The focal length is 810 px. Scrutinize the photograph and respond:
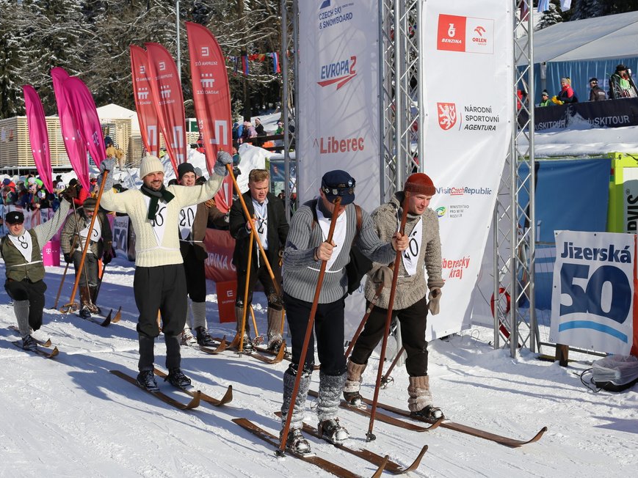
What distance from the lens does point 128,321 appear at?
1136cm

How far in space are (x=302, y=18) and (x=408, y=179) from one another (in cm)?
381

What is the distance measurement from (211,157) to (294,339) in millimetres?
8158

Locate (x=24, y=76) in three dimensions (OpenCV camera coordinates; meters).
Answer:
(-16.33, -9.02, 44.98)

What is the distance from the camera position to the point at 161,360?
8552mm

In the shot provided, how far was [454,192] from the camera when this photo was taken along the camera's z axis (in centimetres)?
828

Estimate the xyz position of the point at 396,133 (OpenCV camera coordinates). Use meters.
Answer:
(0.76, -1.03, 7.95)

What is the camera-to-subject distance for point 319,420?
566 cm

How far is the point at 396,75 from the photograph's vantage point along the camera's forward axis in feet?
25.9

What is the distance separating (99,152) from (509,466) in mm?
14054

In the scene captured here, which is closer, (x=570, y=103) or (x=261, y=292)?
(x=261, y=292)

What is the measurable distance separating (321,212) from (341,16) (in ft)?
12.7

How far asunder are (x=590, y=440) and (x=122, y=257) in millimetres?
15614

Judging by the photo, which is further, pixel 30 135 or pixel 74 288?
pixel 30 135

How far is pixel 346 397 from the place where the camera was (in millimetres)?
6594

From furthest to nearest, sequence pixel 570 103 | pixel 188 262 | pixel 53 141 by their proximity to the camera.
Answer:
pixel 53 141 → pixel 570 103 → pixel 188 262

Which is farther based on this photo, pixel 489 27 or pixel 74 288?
pixel 74 288

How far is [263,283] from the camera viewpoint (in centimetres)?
884

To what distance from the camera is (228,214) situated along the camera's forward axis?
949 cm

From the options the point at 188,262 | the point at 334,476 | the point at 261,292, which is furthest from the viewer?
the point at 261,292

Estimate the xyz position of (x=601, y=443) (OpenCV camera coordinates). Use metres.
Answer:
(1.97, 1.43, 5.66)

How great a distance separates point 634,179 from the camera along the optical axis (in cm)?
1176

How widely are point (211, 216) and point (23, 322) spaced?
2.42 meters
